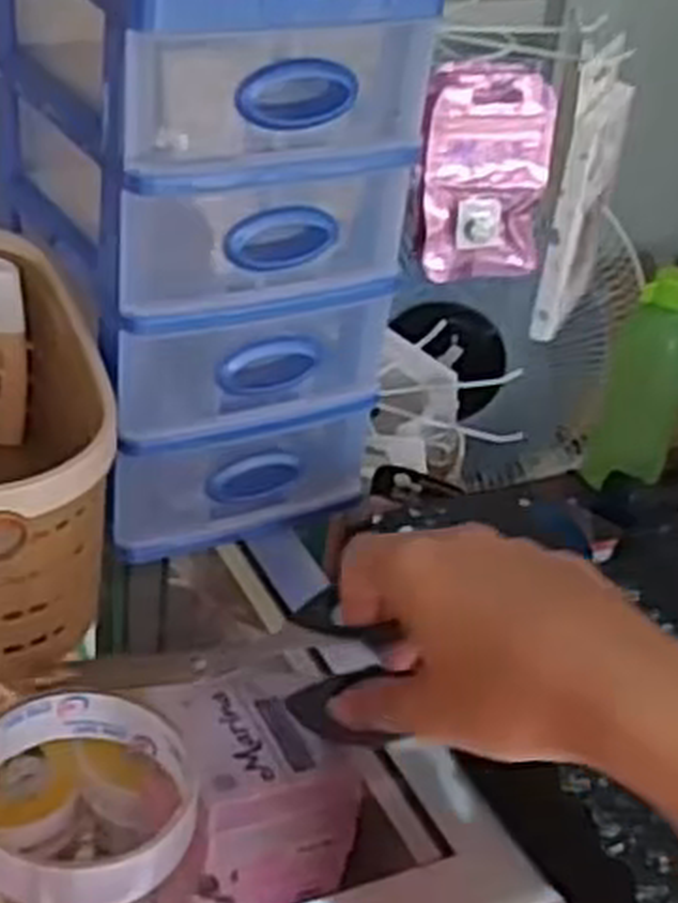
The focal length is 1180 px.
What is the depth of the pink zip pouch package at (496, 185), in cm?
56.7
